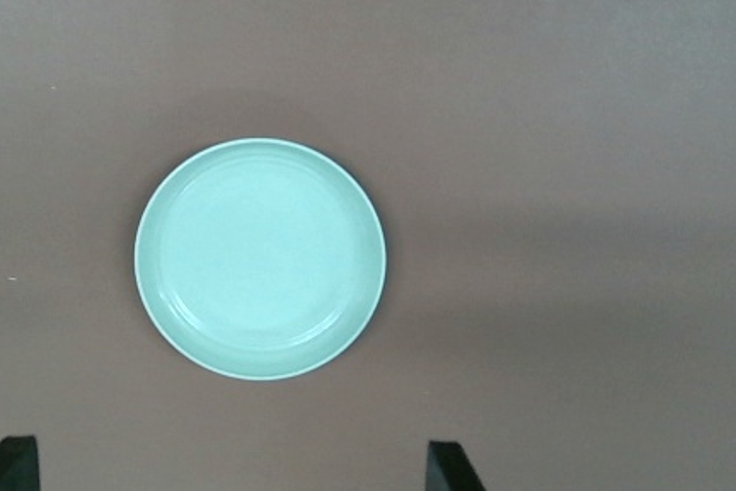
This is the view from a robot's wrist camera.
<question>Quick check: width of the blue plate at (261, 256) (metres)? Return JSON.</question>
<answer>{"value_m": 0.198}</answer>
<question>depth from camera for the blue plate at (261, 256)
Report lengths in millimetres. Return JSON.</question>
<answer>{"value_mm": 540}</answer>
